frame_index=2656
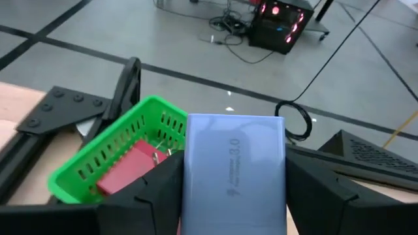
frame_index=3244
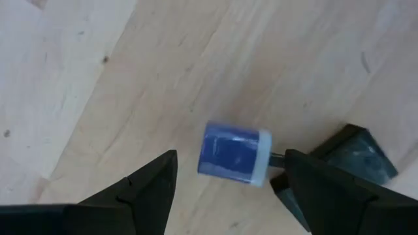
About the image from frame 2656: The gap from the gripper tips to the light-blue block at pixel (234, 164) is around two centimetres.
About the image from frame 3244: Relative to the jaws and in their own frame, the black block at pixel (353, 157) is seven centimetres to the right, zero centimetres down and one centimetre forward.
